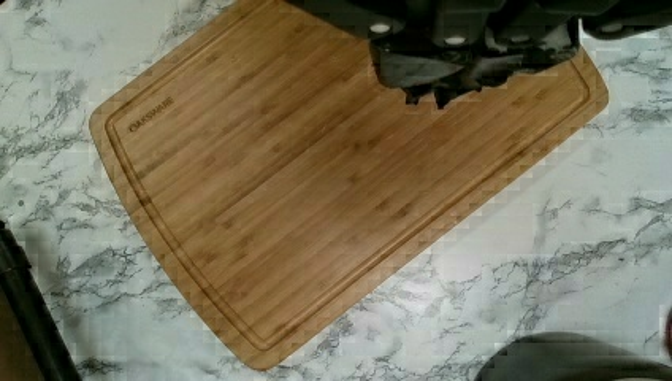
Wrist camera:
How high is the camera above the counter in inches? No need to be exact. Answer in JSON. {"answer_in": 18}
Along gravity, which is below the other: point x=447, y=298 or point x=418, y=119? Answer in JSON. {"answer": "point x=447, y=298"}
